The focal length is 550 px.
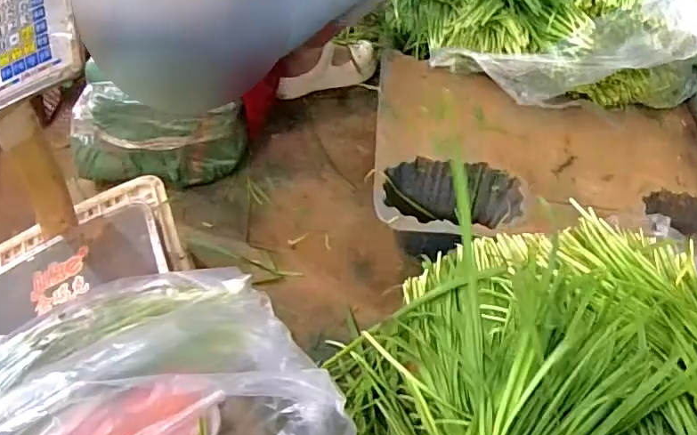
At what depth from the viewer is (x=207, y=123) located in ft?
3.11

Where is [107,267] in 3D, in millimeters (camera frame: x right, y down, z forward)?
(-294, 43, 614)

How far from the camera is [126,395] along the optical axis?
0.34m

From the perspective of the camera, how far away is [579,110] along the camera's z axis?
3.230 feet

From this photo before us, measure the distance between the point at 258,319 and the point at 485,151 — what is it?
568 mm

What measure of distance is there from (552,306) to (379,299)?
12.89 inches

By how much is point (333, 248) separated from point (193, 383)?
588 millimetres

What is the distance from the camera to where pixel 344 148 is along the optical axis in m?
1.07

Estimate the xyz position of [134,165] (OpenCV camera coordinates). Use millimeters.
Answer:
(-405, -113, 973)

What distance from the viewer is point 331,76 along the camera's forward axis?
113.0cm

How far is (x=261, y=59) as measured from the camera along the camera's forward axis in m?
0.82

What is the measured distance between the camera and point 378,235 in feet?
3.09

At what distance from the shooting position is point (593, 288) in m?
0.63

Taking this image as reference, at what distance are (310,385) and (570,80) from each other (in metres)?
0.76

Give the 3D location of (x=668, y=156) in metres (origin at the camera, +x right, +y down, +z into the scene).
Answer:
(0.615, -0.146, 0.948)

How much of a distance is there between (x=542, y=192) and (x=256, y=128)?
556mm

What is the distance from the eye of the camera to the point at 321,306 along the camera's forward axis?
2.904ft

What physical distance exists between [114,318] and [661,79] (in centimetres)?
99.4
